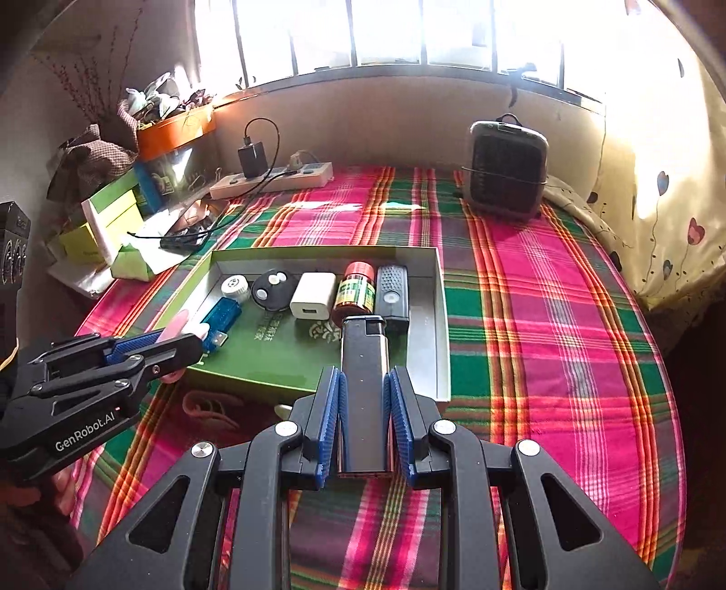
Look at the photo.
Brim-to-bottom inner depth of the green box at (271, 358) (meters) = 0.033
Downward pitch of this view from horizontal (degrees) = 44
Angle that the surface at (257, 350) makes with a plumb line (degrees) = 90
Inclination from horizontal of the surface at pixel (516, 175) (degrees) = 85
